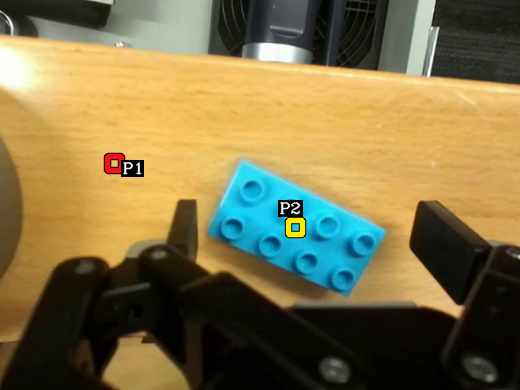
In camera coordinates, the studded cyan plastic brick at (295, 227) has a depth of 164mm.
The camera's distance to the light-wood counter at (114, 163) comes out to 164mm.
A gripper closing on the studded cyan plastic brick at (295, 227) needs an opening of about 33mm.
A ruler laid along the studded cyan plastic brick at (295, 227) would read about 67mm.
